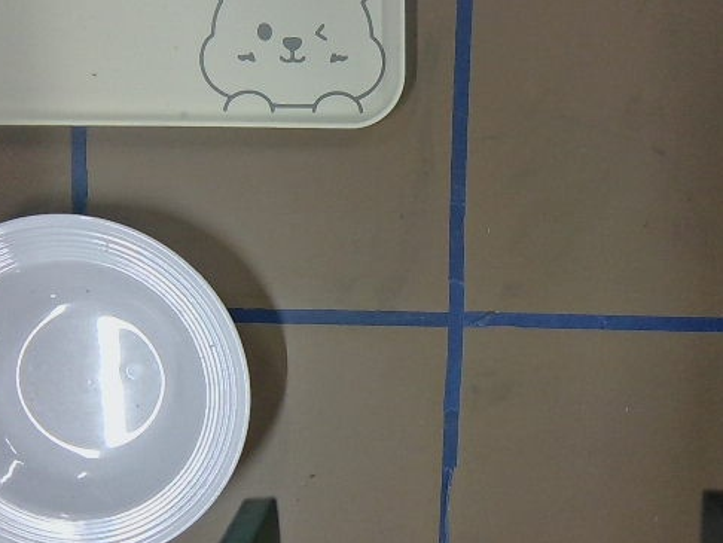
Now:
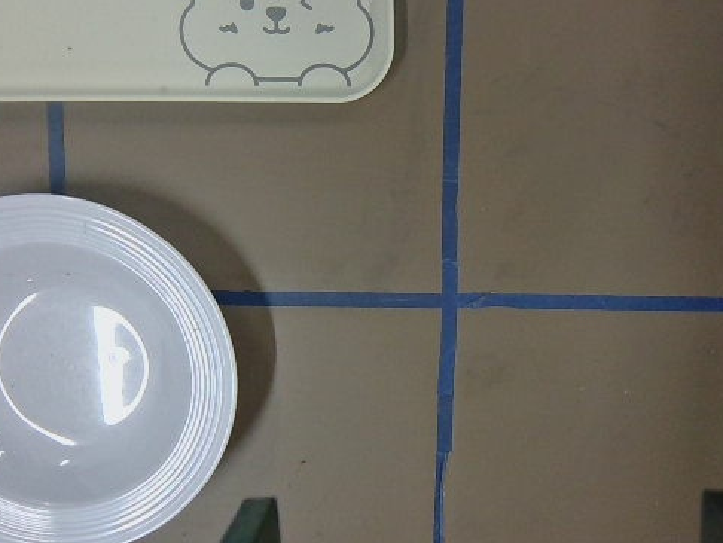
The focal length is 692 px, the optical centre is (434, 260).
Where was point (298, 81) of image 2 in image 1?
[312, 107]
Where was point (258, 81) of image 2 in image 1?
[274, 107]
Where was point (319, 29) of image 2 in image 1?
[333, 58]
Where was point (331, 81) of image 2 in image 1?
[343, 107]
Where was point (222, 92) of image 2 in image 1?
[239, 118]
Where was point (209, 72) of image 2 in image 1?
[227, 98]
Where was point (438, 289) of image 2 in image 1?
[445, 308]
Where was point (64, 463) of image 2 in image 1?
[81, 475]
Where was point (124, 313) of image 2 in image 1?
[142, 329]
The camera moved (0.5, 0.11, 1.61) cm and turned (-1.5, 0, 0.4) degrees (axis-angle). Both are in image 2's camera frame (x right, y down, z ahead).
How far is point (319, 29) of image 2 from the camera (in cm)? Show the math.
In image 1: (333, 58)
Lens distortion: small
With the camera's turn undone = (333, 58) rotated by (1.5, 0, -0.4) degrees = (331, 39)
Disparity in x = 331 - 319 = 12 px
Pixels from centre = 331 - 434 = -103 px
Depth = (focal length * move right - pixels from centre * move ahead) / disparity = (692 * 0.5 - (-103) * 1.61) / 12 = (346 - (-165.83)) / 12 = 511.83 / 12 = 42.7 cm
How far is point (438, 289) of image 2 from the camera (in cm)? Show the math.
In image 1: (445, 308)
Lens distortion: small
With the camera's turn undone = (445, 308) rotated by (1.5, 0, -0.4) degrees = (445, 290)
Disparity in x = 445 - 438 = 7 px, too small to triangulate
Estimated depth ≈ 44.6 cm
